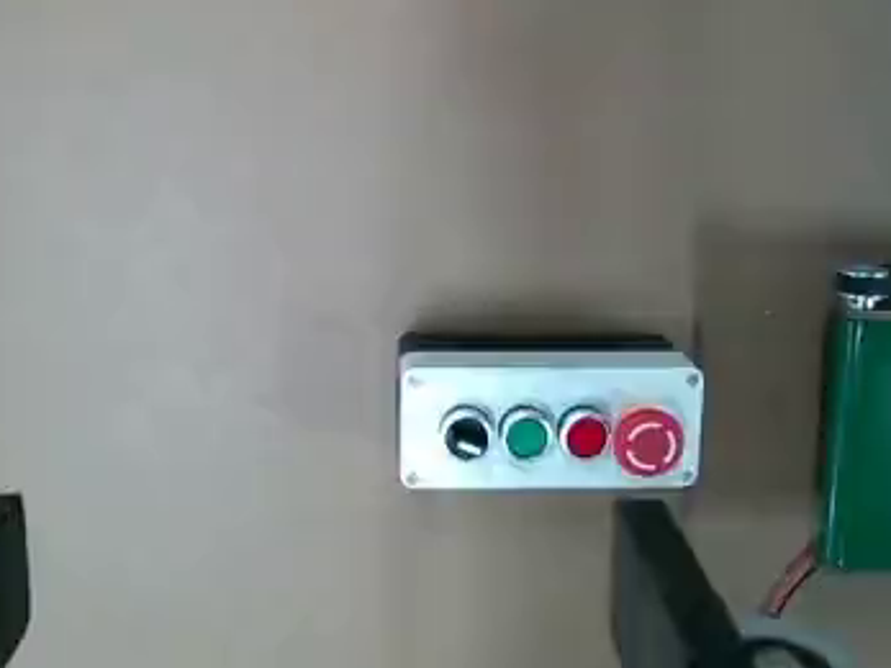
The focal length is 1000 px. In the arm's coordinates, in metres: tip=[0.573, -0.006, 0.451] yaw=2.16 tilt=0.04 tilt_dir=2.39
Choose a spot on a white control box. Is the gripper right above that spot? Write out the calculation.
White control box: pixel (491, 420)
Going straight down, the gripper lands at: (350, 186)
Gap right in the picture ≈ 0.078 m
Gap up in the picture ≈ -0.124 m
Picture right, in the arm's axes = (cos(yaw), sin(yaw)) = (cos(2.16), sin(2.16)) = (-0.556, 0.831)
Picture up, in the arm's axes = (-sin(yaw), cos(yaw)) = (-0.831, -0.556)
Move = gap right × picture right + gap up × picture up = 0.078 × (-0.556, 0.831) + (-0.124) × (-0.831, -0.556) = (0.060, 0.134) m
New position = tip + move = (0.573, -0.006) + (0.060, 0.134) = (0.633, 0.128) m
Distance to move = √(0.060² + 0.134²) = 0.147 m
Lined up (within 0.02 m)? 0.147 ≥ 0.02, so no
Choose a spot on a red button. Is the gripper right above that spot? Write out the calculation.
Red button: pixel (650, 435)
Going straight down, the gripper lands at: (350, 186)
Gap right in the picture ≈ 0.163 m
Gap up in the picture ≈ -0.130 m
Picture right, in the arm's axes = (cos(yaw), sin(yaw)) = (cos(2.16), sin(2.16)) = (-0.556, 0.831)
Picture up, in the arm's axes = (-sin(yaw), cos(yaw)) = (-0.831, -0.556)
Move = gap right × picture right + gap up × picture up = 0.163 × (-0.556, 0.831) + (-0.130) × (-0.831, -0.556) = (0.017, 0.208) m
New position = tip + move = (0.573, -0.006) + (0.017, 0.208) = (0.590, 0.202) m
Distance to move = √(0.017² + 0.208²) = 0.209 m
Lined up (within 0.02 m)? 0.209 ≥ 0.02, so no
